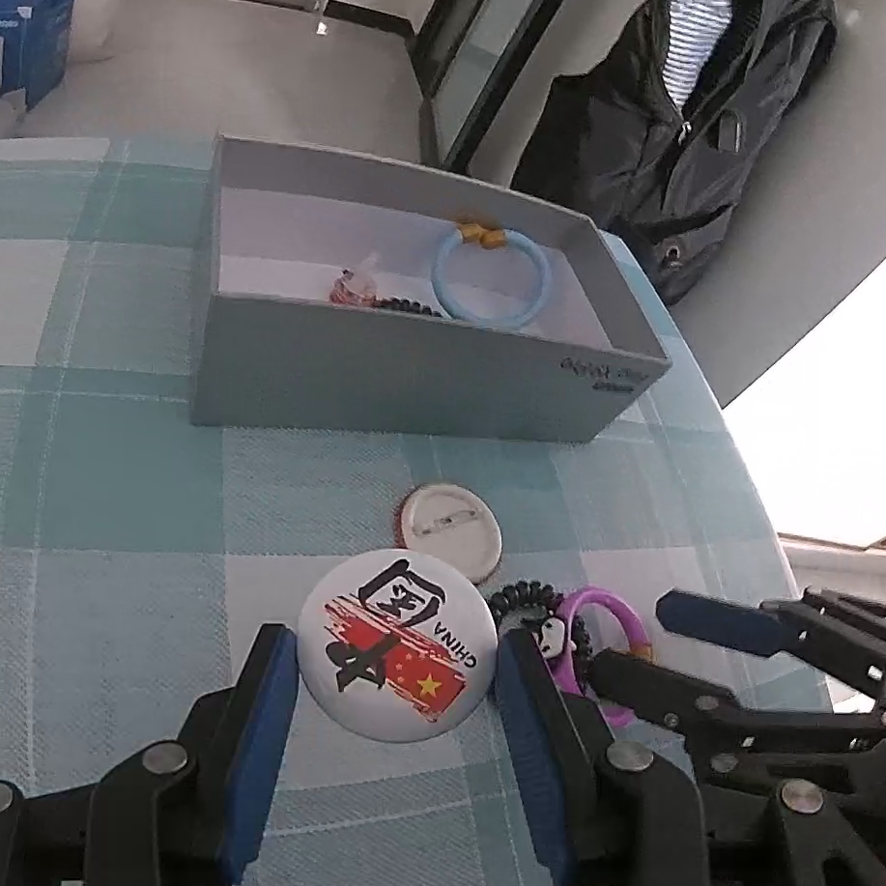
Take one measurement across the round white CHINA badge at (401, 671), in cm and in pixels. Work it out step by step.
Actual size ≈ 4.2 cm
Endpoints: (381, 550), (414, 742)
Size in the image = sqrt((414 - 381)^2 + (742 - 550)^2) = 195 px
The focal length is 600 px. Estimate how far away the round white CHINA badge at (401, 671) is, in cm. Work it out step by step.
Depth = focal length * actual size / size in the image = 600 * 4.2 / 195 = 12.9 cm
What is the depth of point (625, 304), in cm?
24.4
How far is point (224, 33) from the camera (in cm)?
136.6
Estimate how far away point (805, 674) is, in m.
0.26
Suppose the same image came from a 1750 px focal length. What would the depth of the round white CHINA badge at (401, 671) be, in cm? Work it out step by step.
Depth = focal length * actual size / size in the image = 1750 * 4.2 / 195 = 37.7 cm
